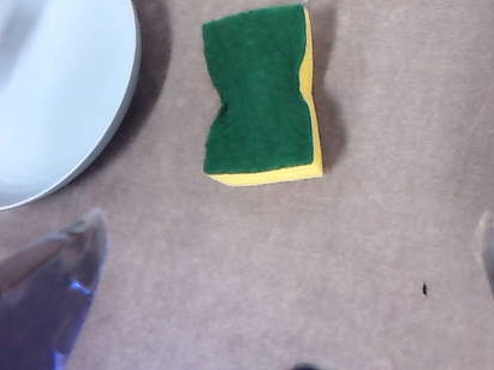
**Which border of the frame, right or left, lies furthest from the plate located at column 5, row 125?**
Right.

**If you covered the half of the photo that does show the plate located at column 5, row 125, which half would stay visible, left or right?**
Right.

